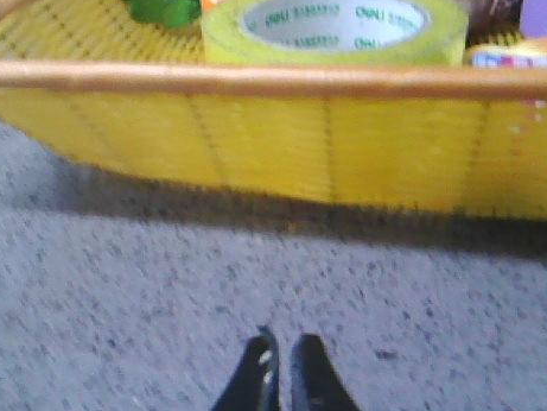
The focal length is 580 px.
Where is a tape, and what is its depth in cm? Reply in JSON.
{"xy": [324, 23], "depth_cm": 29.4}
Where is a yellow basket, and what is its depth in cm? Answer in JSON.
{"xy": [115, 92], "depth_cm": 18.9}
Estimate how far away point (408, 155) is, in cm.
19.5
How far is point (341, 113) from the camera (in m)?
0.182
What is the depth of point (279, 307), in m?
0.194
